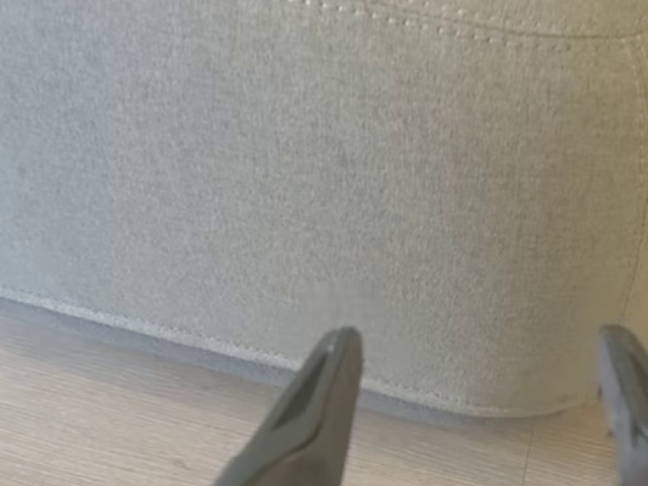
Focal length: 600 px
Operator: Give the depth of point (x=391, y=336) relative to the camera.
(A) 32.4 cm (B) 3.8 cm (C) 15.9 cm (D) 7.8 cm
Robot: A
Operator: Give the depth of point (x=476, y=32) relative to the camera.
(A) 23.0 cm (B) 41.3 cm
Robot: A
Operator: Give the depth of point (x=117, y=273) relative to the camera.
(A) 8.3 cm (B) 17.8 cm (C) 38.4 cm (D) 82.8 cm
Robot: C
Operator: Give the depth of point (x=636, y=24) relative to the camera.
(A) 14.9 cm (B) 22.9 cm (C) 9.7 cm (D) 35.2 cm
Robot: B
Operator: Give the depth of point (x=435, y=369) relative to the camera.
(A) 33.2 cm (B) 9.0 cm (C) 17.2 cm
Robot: A
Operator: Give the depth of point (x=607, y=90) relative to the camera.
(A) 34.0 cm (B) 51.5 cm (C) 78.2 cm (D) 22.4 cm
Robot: D
